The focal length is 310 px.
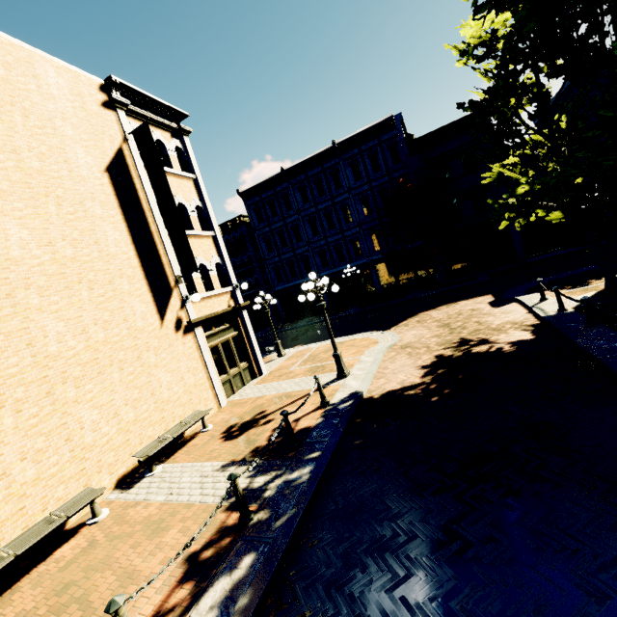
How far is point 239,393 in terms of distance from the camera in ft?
40.4

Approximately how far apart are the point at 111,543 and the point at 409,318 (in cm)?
1482

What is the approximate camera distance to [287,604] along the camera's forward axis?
3.70m

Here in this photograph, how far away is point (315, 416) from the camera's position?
26.8 feet

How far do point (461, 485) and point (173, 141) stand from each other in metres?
14.7

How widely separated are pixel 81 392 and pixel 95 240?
13.7ft

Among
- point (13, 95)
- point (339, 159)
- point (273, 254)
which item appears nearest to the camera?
point (13, 95)

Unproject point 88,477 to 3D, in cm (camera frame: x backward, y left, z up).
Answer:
(-721, 515, -395)

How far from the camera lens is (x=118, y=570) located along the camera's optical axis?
496cm

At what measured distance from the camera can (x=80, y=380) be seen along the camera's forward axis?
7551mm

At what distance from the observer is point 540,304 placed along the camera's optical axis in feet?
38.1

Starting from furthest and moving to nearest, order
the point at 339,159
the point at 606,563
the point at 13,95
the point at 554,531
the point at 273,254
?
the point at 273,254 > the point at 339,159 > the point at 13,95 > the point at 554,531 > the point at 606,563

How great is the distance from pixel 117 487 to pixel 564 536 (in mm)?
8946

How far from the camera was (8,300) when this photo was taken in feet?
22.0

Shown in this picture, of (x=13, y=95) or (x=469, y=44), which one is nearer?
(x=13, y=95)

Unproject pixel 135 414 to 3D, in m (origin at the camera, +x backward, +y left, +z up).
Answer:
(-8.53, 4.79, -2.92)

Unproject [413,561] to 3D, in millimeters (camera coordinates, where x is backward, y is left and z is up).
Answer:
(-3738, -1268, -3067)

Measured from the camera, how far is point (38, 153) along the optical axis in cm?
794

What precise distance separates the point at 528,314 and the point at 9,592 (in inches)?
598

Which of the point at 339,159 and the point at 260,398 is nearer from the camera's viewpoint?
the point at 260,398

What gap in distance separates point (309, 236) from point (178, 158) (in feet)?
53.9

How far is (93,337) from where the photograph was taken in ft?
26.4
